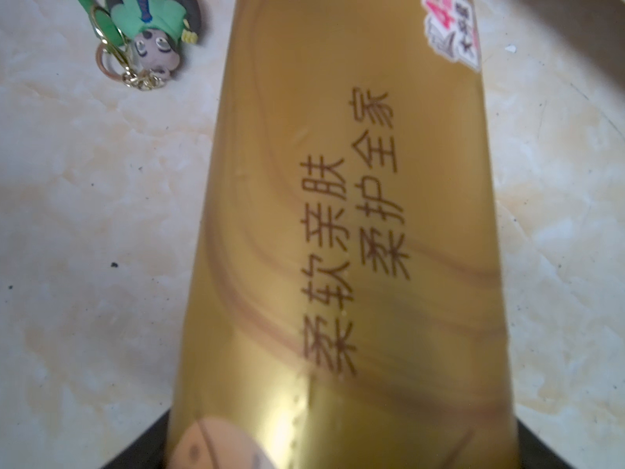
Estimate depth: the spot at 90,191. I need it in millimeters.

154

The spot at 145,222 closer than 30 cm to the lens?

yes

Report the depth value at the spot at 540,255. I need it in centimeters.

13.0

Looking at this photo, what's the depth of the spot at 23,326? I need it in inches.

5.7

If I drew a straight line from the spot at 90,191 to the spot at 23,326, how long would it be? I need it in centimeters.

6.9

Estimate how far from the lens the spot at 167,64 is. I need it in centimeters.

15.1

